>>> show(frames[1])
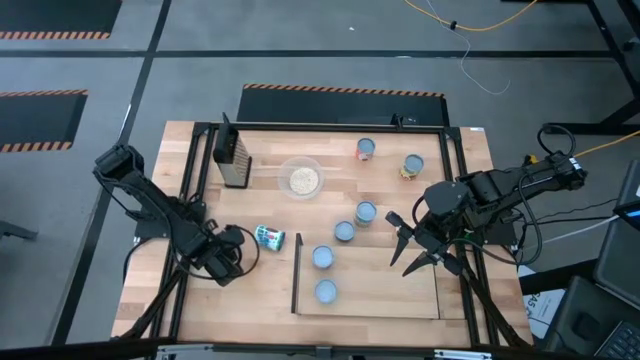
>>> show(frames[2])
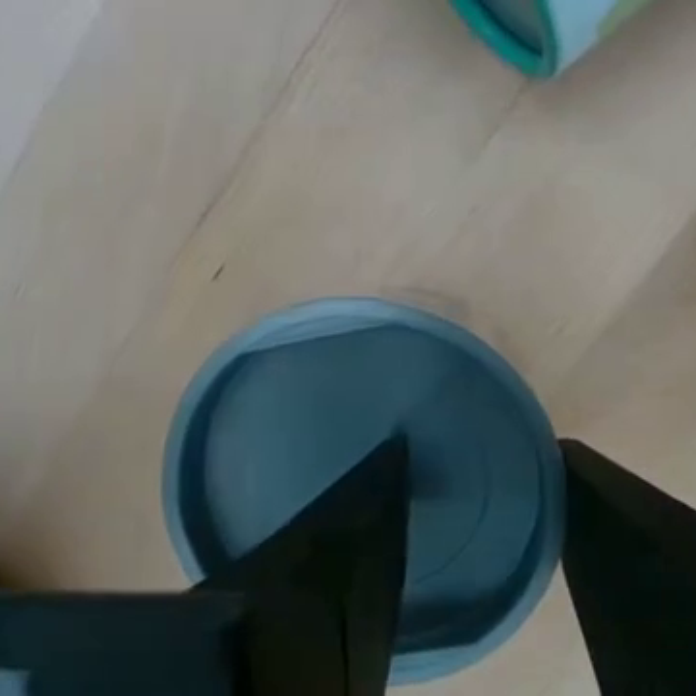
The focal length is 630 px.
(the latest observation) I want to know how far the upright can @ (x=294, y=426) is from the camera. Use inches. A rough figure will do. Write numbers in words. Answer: Four inches.
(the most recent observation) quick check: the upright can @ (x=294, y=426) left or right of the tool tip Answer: Left.
